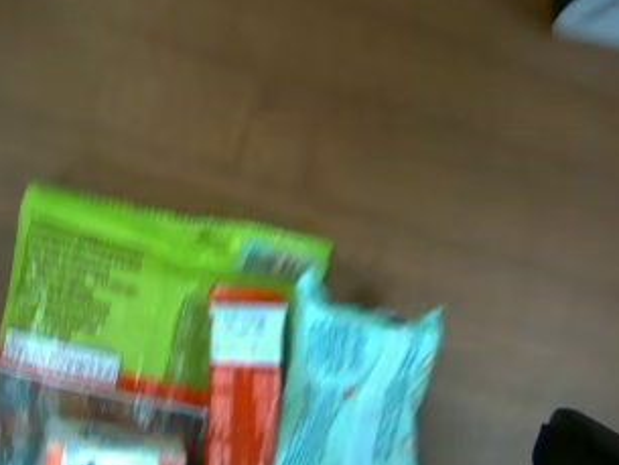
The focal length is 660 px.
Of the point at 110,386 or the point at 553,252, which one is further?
the point at 553,252

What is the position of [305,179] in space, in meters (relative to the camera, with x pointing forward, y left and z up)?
(0.325, 0.003, 0.026)

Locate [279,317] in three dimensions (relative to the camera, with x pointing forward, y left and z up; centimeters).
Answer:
(28.5, 1.4, -3.6)

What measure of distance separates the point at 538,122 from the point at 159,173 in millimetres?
211

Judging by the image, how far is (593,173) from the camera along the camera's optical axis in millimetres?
391

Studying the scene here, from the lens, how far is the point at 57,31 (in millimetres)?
283

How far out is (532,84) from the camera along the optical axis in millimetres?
378

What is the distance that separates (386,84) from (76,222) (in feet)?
0.567

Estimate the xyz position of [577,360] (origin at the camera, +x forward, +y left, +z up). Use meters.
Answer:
(0.381, -0.142, -0.069)

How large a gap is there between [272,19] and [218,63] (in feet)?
0.122

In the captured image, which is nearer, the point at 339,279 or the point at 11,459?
the point at 11,459

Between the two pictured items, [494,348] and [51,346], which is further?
[494,348]

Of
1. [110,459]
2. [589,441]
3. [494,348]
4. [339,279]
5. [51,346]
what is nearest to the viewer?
[589,441]

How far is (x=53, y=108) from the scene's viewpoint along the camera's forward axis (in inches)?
11.06

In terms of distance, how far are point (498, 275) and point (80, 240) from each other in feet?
0.715

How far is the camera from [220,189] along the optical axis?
0.309 m

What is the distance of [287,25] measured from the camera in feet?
1.066

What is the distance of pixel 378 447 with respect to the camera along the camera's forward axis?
0.991 ft

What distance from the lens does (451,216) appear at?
355 mm

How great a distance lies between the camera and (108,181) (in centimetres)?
28.9

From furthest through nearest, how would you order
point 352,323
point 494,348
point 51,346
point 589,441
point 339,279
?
point 494,348 → point 339,279 → point 352,323 → point 51,346 → point 589,441

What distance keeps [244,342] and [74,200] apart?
94 mm

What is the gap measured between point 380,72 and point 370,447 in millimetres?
182
